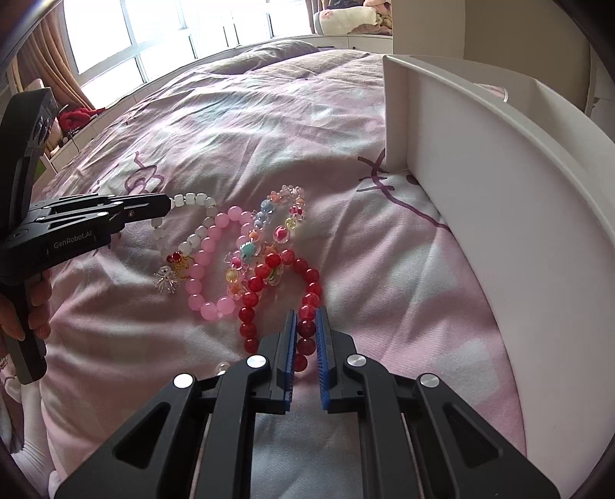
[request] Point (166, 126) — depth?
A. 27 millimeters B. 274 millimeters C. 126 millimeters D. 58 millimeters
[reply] B. 274 millimeters
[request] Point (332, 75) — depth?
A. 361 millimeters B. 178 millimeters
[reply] A. 361 millimeters
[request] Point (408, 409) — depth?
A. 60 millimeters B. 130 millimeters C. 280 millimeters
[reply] A. 60 millimeters
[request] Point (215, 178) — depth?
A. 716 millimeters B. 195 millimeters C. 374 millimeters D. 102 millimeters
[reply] B. 195 millimeters
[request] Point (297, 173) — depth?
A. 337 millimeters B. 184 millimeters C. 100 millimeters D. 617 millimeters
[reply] B. 184 millimeters
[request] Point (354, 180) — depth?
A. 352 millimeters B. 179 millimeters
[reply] B. 179 millimeters
